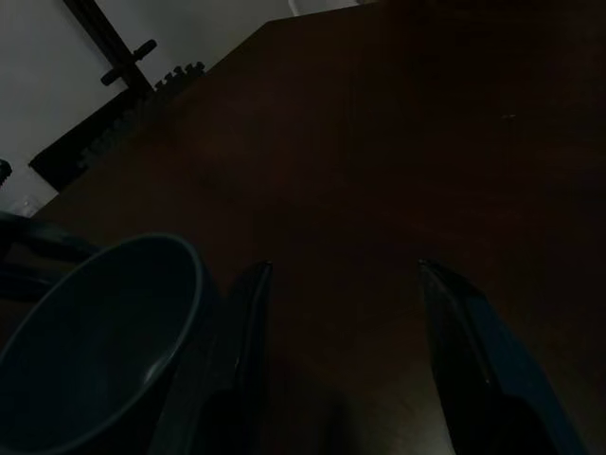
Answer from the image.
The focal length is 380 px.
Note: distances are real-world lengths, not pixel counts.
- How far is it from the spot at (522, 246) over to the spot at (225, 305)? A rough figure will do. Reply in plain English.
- Just about 0.15 m.
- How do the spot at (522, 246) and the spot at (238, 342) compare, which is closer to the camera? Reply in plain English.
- It's the spot at (238, 342).
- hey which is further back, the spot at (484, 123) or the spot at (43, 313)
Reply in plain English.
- The spot at (484, 123).
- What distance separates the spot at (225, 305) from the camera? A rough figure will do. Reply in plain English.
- 0.08 m, roughly.
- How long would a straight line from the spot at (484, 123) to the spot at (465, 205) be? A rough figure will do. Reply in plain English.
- My estimate is 0.07 m.
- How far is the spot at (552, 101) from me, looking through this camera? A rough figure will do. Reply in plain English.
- About 0.23 m.
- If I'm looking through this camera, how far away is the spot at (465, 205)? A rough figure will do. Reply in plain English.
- That's 0.20 m.
